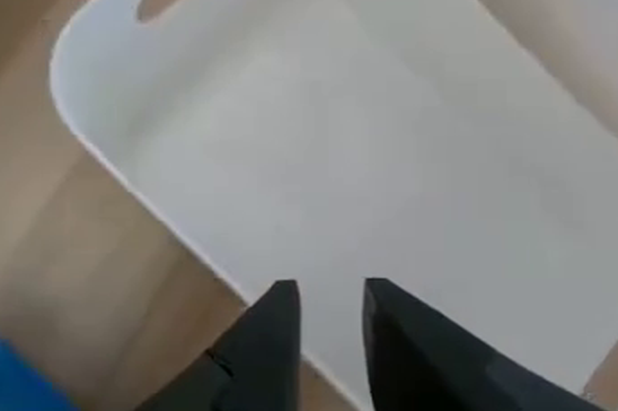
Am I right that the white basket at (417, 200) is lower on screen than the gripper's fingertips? No.
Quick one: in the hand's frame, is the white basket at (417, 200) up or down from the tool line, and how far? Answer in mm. It's 28 millimetres down.
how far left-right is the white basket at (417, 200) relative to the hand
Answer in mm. Just about 50 millimetres right.
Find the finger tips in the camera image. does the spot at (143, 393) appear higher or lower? The spot at (143, 393) is lower in the camera image.
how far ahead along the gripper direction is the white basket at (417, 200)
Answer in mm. About 140 millimetres.
